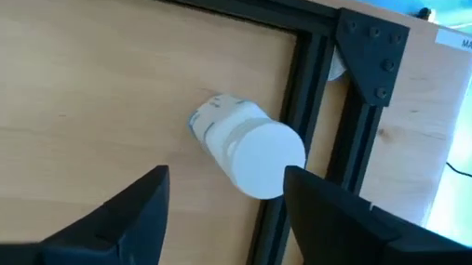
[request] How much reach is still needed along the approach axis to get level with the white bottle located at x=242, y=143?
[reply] 40 millimetres ahead.
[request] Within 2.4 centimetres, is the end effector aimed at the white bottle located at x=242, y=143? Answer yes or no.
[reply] Yes.
